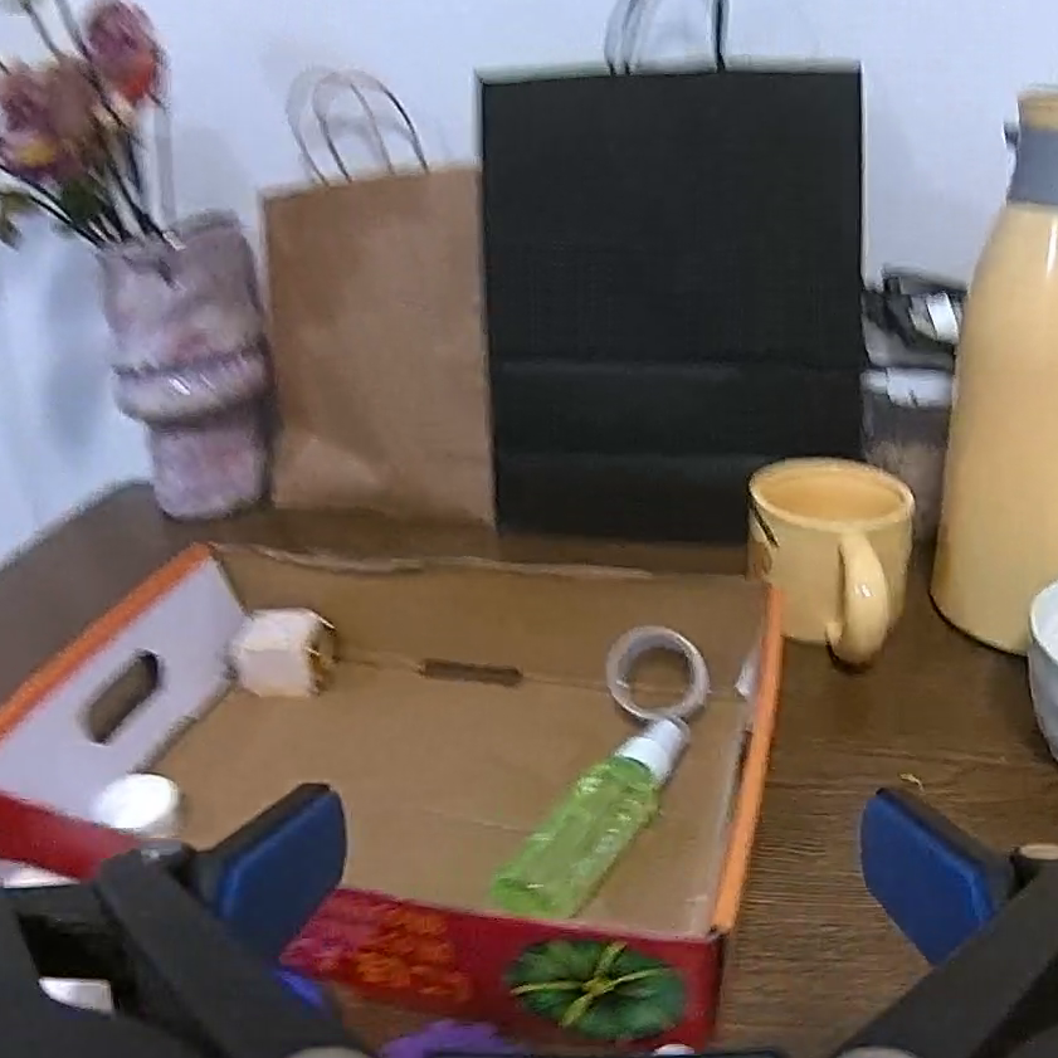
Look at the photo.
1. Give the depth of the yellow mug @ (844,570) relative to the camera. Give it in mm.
480
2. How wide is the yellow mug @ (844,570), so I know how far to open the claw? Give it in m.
0.090
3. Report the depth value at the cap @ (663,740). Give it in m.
0.419
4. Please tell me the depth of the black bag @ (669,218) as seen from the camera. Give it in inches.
22.1
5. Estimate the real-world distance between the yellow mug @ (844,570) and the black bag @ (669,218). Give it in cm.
25.2
